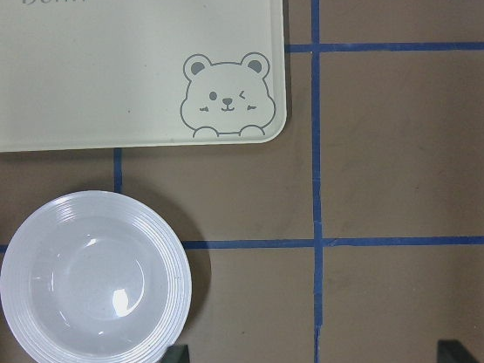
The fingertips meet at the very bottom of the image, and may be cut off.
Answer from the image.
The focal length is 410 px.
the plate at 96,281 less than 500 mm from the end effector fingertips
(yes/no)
yes
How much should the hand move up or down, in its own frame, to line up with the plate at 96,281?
down by 73 mm
